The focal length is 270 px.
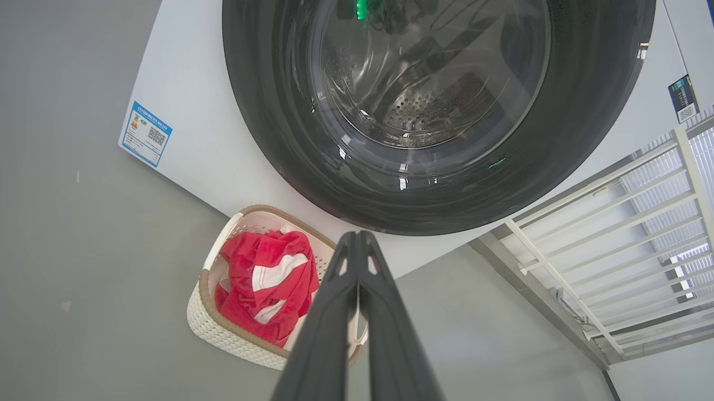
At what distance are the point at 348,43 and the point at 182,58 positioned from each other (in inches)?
8.99

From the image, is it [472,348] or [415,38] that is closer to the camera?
[415,38]

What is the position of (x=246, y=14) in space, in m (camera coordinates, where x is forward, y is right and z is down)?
(0.297, -0.120, -0.198)

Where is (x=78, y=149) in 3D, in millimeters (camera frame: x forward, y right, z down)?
(446, -468, -74)

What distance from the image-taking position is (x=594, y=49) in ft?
0.91

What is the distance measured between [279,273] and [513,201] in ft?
1.15

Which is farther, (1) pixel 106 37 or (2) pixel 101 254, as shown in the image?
(1) pixel 106 37

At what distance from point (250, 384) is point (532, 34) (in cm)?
62.3

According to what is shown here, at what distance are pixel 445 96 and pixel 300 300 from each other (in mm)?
369

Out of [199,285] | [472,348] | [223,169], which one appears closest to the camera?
[199,285]

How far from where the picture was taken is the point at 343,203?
1.436 ft

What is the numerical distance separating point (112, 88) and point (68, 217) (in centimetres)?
30.4

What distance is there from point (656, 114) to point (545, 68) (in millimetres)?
175

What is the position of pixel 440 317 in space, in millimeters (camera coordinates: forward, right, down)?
(894, 279, 411)

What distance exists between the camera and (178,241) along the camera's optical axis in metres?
0.48

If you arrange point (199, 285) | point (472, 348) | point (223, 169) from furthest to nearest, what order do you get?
point (472, 348)
point (223, 169)
point (199, 285)

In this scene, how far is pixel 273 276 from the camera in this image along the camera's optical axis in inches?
15.36

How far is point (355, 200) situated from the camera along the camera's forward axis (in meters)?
0.43

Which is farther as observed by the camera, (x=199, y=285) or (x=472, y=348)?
(x=472, y=348)

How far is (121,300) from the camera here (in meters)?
0.38

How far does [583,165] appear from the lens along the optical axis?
1.272 ft

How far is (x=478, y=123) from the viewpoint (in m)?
0.39

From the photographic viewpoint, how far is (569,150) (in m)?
0.33
